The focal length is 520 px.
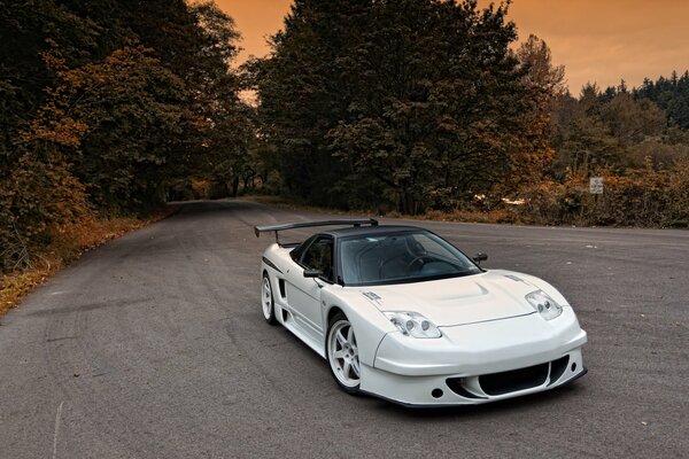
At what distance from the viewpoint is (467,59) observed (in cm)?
2600

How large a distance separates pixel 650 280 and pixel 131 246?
13526mm

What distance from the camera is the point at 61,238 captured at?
43.5 feet

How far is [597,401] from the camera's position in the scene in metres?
3.81

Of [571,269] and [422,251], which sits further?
[571,269]

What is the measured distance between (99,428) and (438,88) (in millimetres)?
23919

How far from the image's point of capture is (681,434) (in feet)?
10.6

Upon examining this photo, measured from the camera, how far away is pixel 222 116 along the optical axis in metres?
32.4

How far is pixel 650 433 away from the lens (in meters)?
3.28

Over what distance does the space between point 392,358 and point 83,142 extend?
15834 mm

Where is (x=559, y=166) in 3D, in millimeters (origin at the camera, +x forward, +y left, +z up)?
(57188, -23561, 6848)

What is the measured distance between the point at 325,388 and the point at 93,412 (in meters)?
1.83

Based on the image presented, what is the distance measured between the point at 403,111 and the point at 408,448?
23.5m

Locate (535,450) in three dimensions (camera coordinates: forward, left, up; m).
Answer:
(3.14, -1.15, -1.33)

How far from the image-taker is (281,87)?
33.6m

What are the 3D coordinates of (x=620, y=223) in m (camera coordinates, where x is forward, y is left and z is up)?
(17.03, -9.00, 0.21)

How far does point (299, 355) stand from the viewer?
5.26m

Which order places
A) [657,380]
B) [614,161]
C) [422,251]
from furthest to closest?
1. [614,161]
2. [422,251]
3. [657,380]

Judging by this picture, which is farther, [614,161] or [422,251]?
[614,161]

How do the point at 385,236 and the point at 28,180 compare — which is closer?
the point at 385,236

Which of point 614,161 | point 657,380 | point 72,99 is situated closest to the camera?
point 657,380

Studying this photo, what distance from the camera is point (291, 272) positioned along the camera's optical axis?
582cm

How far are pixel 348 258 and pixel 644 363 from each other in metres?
2.74
